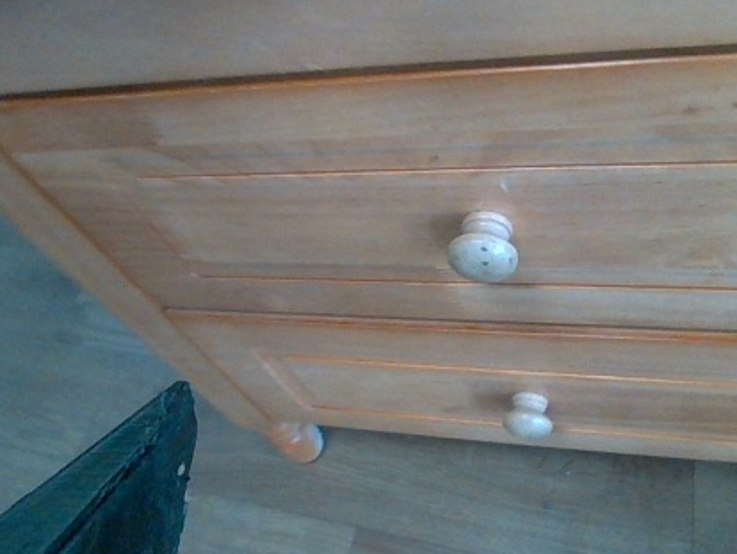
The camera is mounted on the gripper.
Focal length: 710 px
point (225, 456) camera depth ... 0.611m
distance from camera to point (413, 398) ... 0.398m
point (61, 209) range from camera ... 0.308m
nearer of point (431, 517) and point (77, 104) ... point (77, 104)
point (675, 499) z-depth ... 0.484m
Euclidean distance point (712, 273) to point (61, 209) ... 0.262m
